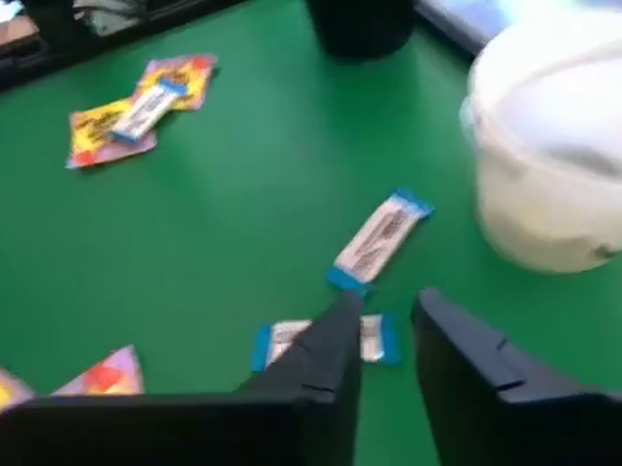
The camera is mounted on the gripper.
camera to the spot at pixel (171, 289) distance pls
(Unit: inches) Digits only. 13.0
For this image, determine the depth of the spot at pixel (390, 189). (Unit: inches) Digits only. 13.6
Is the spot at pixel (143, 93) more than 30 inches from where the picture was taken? no
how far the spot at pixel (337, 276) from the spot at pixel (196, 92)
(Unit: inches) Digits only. 10.7
